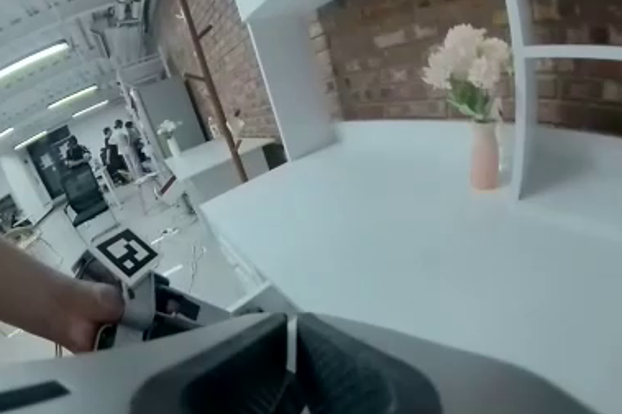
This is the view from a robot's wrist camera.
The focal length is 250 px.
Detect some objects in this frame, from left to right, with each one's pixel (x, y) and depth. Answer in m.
- black office chair: [84, 196], 2.982 m
- white flower bouquet: [470, 64], 0.287 m
- pink vase: [484, 148], 0.379 m

